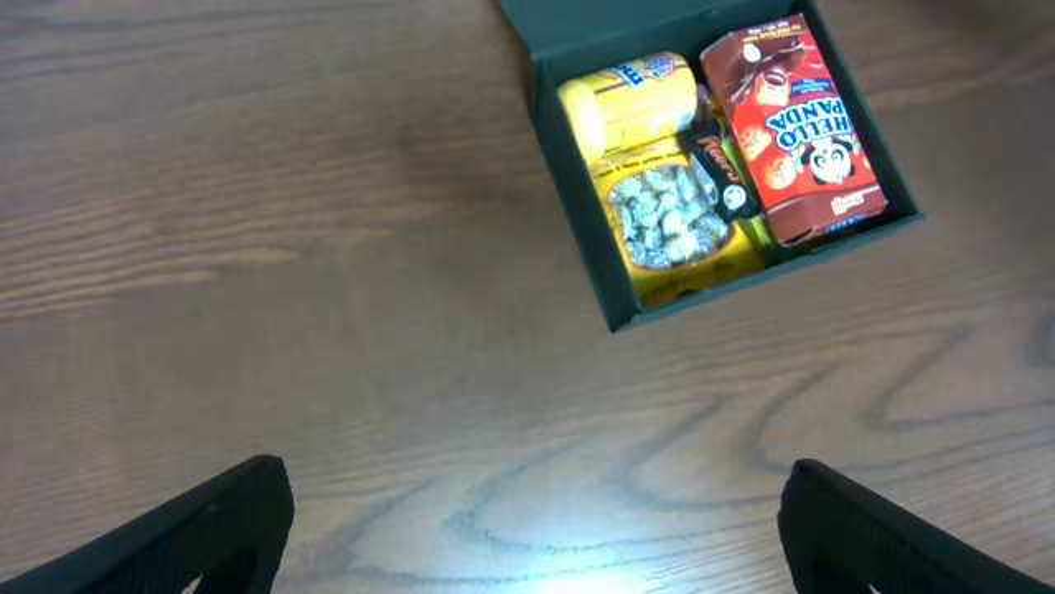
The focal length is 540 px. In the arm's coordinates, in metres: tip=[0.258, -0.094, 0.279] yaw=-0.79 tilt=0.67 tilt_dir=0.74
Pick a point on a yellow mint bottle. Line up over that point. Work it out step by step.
Yellow mint bottle: at (628, 101)
Where the gripper would land: (512, 433)
Error right in the picture: about 0.072 m
Error up in the picture: about 0.216 m
Picture right, in the arm's axes = (cos(yaw), sin(yaw)) = (cos(-0.79), sin(-0.79)) = (0.704, -0.710)
Picture up, in the arm's axes = (-sin(yaw), cos(yaw)) = (0.710, 0.704)
Move = error right * picture right + error up * picture up = 0.072 * (0.704, -0.710) + 0.216 * (0.710, 0.704) = (0.204, 0.101) m
Target = tip + move = (0.258, -0.094) + (0.204, 0.101) = (0.462, 0.007) m
Distance to move = sqrt(0.204^2 + 0.101^2) = 0.228 m
Lined up before the move (within 0.02 m)? 0.228 >= 0.02, so no
